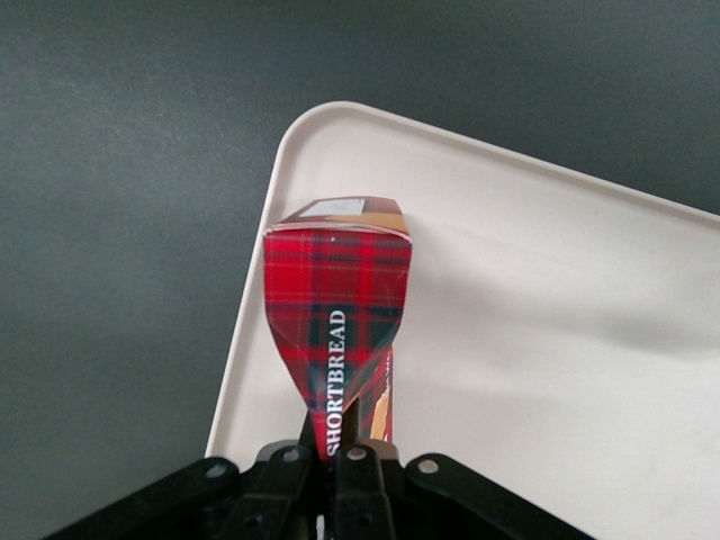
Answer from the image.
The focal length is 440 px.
Point to the cream-white tray. Answer: (540,338)
Do you have the red cookie box in sight? Answer: Yes
